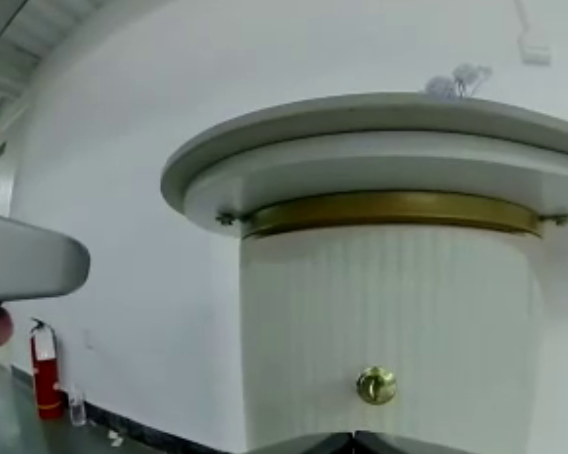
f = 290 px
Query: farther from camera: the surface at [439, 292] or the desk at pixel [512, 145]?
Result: The surface at [439, 292].
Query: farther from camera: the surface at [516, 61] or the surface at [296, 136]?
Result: The surface at [516, 61].
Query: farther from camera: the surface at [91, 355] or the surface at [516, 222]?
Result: The surface at [91, 355].
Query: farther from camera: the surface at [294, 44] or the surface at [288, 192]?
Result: The surface at [294, 44].
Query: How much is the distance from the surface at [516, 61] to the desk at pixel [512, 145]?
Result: ~846 millimeters.
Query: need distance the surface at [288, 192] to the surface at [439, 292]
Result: ~133 millimeters.
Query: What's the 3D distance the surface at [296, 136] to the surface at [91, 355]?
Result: ~1491 millimeters.
